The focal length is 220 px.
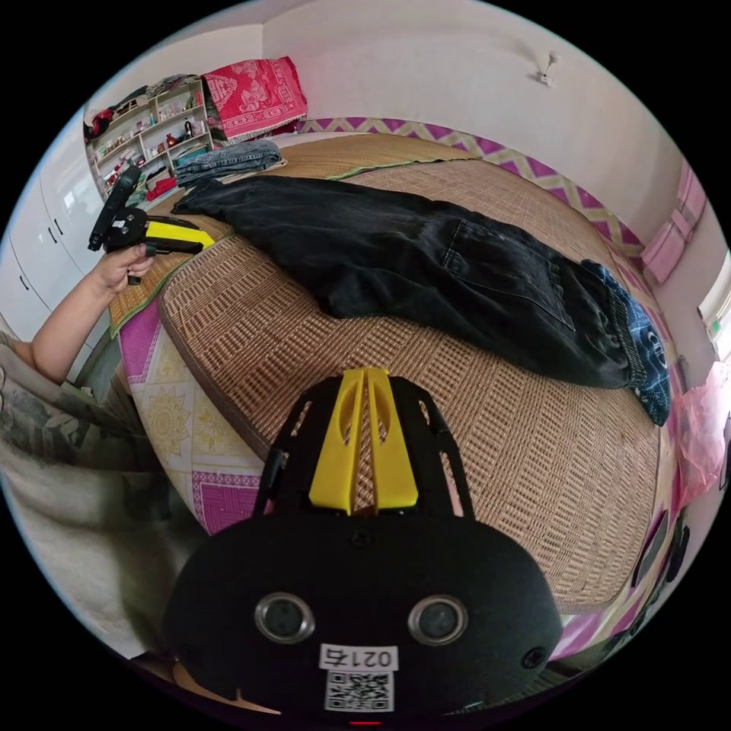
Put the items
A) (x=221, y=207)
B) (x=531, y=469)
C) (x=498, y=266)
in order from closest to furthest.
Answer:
1. (x=531, y=469)
2. (x=498, y=266)
3. (x=221, y=207)

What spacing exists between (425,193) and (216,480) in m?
0.880

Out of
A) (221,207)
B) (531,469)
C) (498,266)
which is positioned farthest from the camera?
(221,207)

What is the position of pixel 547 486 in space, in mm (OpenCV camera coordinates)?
(248, 151, 212)

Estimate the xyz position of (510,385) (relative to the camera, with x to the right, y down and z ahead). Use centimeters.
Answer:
(20.4, 1.3, 27.0)

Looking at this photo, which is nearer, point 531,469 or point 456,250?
point 531,469

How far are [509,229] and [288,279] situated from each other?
19.98 inches

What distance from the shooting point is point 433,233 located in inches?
14.24

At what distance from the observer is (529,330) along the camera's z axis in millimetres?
264

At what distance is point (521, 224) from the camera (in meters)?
0.522

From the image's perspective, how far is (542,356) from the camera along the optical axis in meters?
0.263

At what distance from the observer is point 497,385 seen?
269mm

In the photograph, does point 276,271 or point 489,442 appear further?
point 276,271

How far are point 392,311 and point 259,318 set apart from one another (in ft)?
0.661

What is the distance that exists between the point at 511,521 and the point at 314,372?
1.035 ft

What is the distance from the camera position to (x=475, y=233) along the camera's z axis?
360mm

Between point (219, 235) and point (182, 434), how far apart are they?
490 millimetres

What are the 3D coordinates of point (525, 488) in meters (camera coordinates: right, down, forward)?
(0.204, 0.145, 0.213)

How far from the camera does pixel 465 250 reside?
339mm

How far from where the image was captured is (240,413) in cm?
24.0

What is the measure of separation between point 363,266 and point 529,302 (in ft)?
0.880

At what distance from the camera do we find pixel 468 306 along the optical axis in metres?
0.287

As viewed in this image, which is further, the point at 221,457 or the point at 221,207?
the point at 221,207
